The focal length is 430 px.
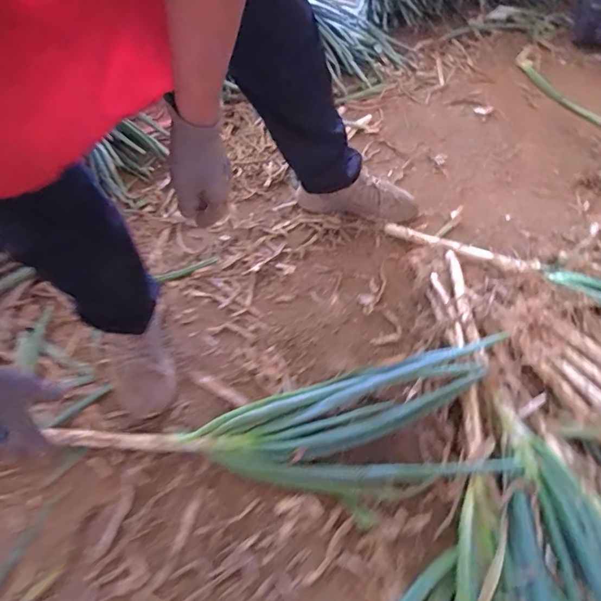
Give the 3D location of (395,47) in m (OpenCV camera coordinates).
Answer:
(0.279, -0.745, 1.258)

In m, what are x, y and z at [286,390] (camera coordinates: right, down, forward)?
(-0.024, 0.153, 0.725)

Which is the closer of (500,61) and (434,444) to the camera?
(434,444)

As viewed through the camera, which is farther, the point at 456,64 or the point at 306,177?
the point at 456,64

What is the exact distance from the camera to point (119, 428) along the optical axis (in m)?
0.702

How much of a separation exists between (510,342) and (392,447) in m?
0.260

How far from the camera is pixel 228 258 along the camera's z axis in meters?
0.887

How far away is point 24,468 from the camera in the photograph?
683 millimetres

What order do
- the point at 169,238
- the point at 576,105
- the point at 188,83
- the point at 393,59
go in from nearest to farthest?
the point at 188,83 < the point at 169,238 < the point at 576,105 < the point at 393,59

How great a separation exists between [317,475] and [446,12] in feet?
4.700

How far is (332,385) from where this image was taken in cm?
69.6

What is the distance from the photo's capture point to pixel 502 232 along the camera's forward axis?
902mm

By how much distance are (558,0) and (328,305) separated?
1403mm

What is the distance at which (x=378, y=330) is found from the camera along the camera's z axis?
30.84 inches

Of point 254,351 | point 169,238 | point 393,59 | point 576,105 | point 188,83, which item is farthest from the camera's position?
point 393,59

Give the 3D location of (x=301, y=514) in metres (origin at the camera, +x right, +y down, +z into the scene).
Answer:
(0.002, 0.316, 0.631)

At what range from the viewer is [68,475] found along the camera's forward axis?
67.2cm

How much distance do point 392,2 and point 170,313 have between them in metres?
1.199

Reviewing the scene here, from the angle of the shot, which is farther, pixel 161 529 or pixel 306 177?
pixel 306 177

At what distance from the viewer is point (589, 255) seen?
811 millimetres

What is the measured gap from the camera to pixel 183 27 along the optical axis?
361 millimetres

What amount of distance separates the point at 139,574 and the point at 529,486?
0.555 metres

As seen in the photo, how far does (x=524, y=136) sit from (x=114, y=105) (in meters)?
0.998
